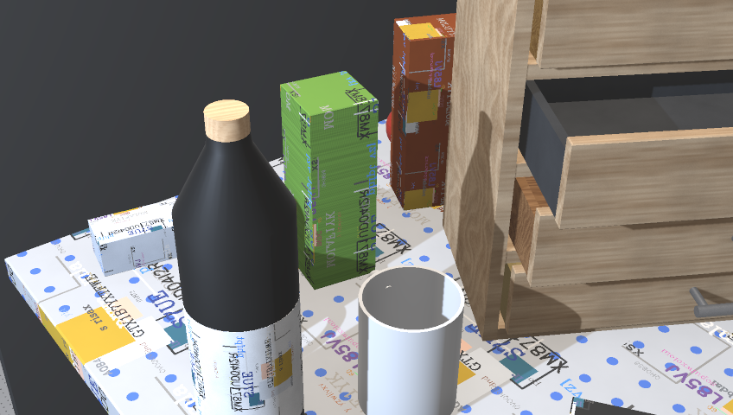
The surface at (435, 333) and the bottle at (239, 274): distance (mm)?
=> About 181mm apart.
Based on this photo, what's the distance between the box at (332, 175) and the mug at (407, 355) (mm)?
=> I get 216mm.
Which one is farther, camera-wise: the box at (332, 175) or the surface at (194, 0)?
=> The surface at (194, 0) sits farther back.
How far from the surface at (392, 201) is the surface at (325, 241) (mm)?
=> The distance is about 185mm.
Which is farther from the spot the photo was taken from, the bottle at (239, 274) or the mug at (407, 355)?
=> That's the mug.
I want to know how far the surface at (708, 333) is from the camera. In mm, please.
=> The camera is 922mm from the surface at (708, 333).
